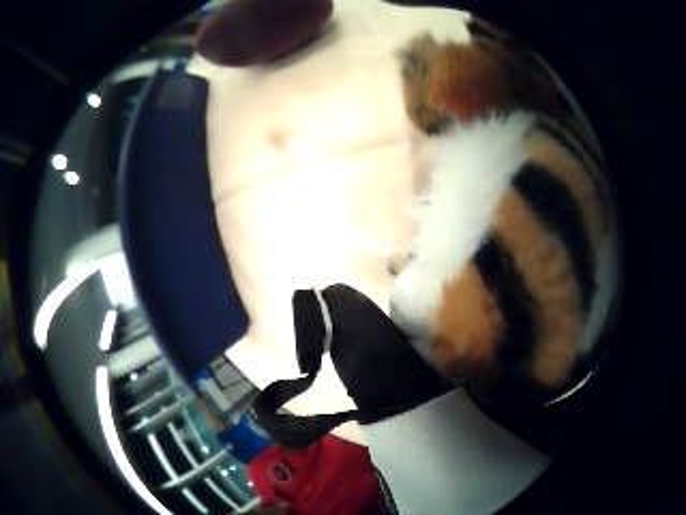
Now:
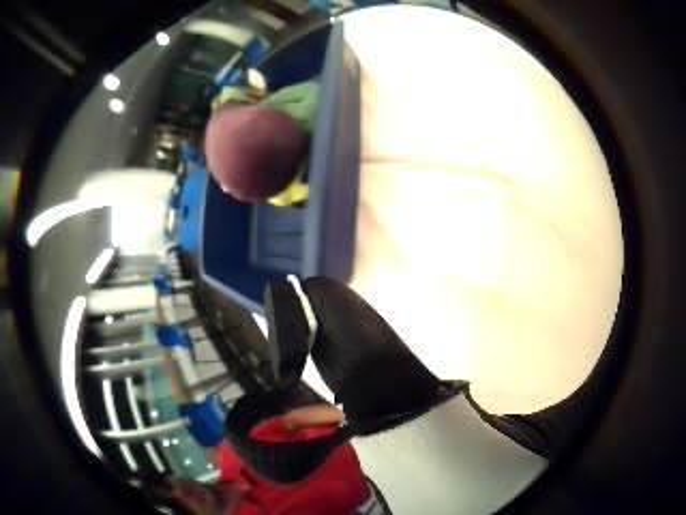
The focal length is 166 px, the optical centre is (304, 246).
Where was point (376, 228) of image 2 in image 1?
[245, 277]
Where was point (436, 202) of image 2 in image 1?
[282, 239]
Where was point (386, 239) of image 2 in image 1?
[256, 288]
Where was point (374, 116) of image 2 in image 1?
[215, 145]
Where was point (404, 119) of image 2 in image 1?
[236, 134]
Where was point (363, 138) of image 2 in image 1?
[211, 177]
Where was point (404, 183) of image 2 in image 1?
[248, 222]
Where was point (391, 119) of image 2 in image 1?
[226, 141]
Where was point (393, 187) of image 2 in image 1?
[242, 230]
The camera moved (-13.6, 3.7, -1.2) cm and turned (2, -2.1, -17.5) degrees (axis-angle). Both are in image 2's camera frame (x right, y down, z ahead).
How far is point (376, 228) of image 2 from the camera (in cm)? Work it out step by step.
Same point in image 1: (245, 277)
Lens distortion: small
Corrected for the turn = (245, 277) rotated by (-2, 2.1, 17.5) degrees = (244, 264)
Parallax in x = 244 - 376 = -132 px
Pixels from centre = 244 - 304 = -60 px
Depth = (focal length * move right - pixels from centre * move ahead) / parallax = (166 * (-13.6) - (-60) * (-1.2)) / (-132) = (-2257.6 - 72) / (-132) = -2329.6 / (-132) = 17.6 cm
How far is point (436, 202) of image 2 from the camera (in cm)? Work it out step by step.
Same point in image 1: (282, 239)
Lens distortion: too large to triangulate
Depth: about 13.0 cm
